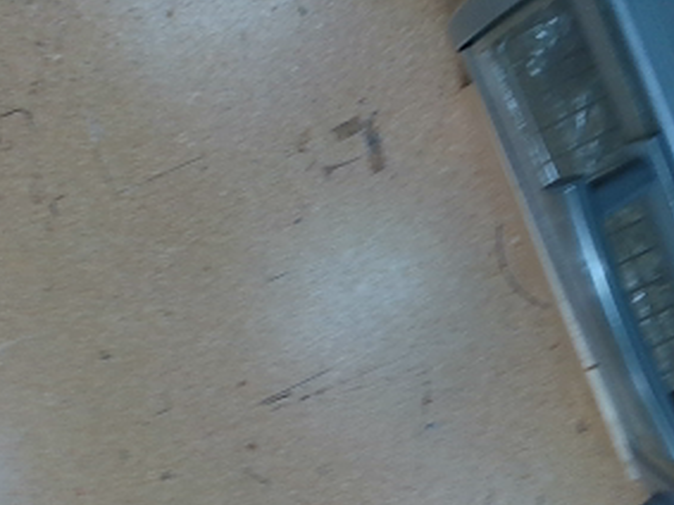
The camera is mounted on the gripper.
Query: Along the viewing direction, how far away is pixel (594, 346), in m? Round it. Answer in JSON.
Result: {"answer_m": 0.49}
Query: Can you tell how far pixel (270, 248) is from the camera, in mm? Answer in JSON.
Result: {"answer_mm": 560}
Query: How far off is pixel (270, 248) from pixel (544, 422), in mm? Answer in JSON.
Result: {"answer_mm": 257}
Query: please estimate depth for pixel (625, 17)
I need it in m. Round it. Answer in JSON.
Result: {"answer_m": 0.29}
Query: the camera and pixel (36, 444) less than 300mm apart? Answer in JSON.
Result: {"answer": false}
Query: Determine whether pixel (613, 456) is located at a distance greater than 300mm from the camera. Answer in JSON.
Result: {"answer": true}
